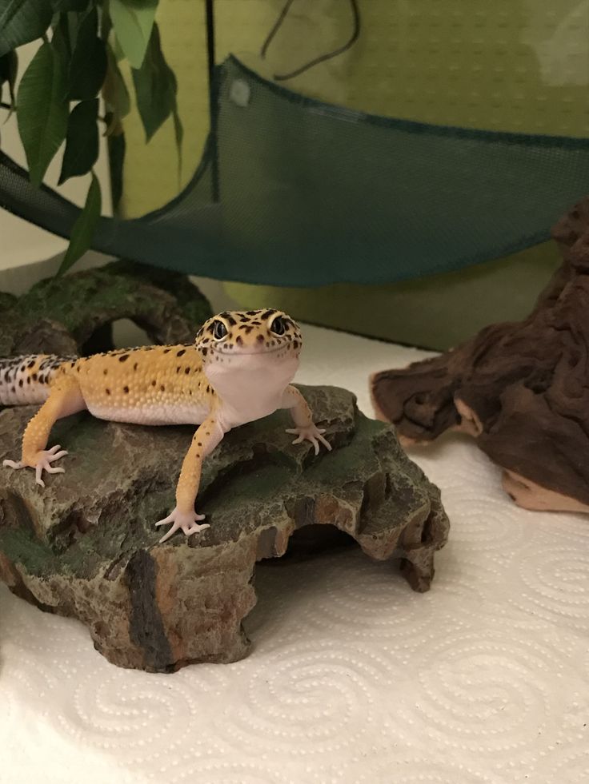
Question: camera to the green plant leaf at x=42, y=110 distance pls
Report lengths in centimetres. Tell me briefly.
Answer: 35.6 centimeters.

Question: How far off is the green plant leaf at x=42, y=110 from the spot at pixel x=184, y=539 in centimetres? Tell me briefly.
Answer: ~16.2 centimeters

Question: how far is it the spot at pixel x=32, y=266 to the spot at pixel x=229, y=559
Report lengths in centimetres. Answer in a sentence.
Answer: My estimate is 21.7 centimeters.

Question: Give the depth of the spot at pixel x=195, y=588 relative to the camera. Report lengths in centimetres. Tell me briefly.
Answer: Roughly 26.5 centimeters.

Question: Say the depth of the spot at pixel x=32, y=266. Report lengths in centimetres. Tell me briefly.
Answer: About 44.3 centimeters.

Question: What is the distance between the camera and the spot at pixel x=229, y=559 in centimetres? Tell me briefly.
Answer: Depth: 26.7 centimeters.

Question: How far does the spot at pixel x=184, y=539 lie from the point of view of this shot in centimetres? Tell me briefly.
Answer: Roughly 26.8 centimeters.

